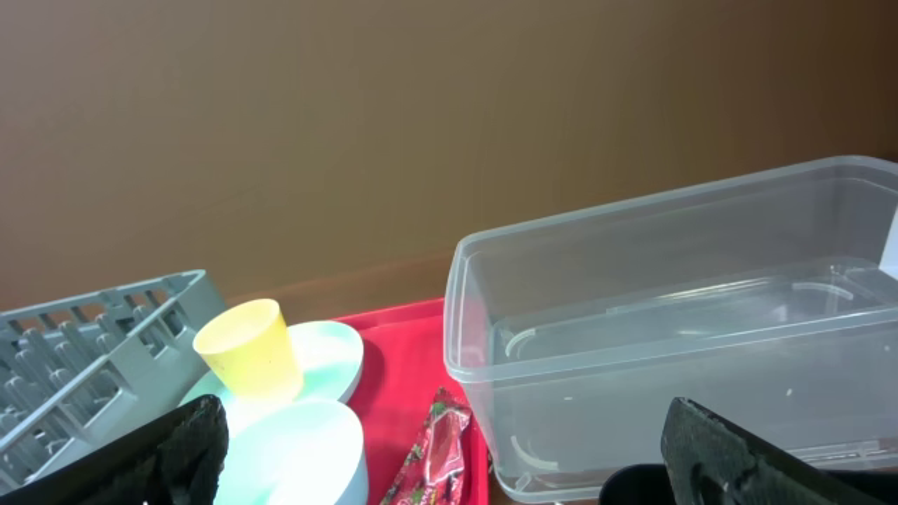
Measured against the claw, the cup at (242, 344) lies left.
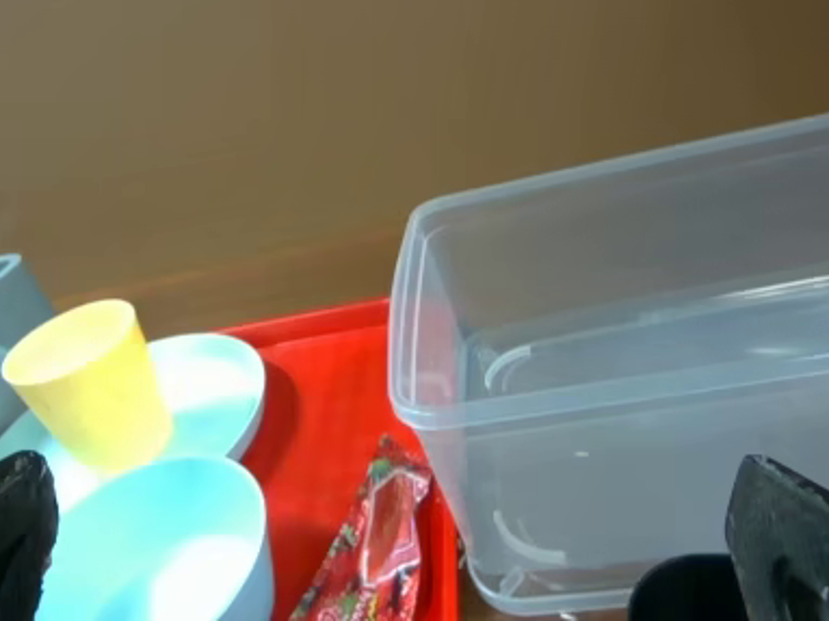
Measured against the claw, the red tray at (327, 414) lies left.
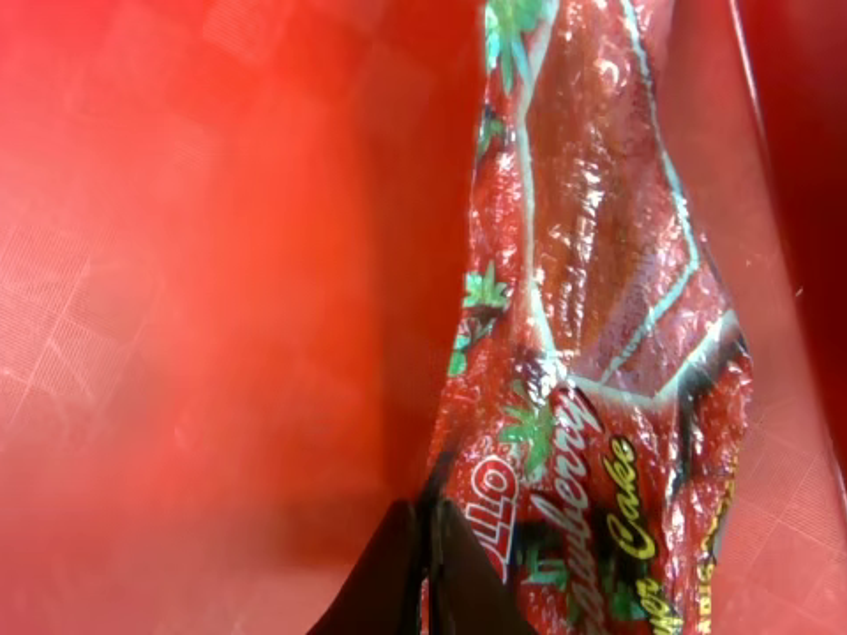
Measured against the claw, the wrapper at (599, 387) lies right.
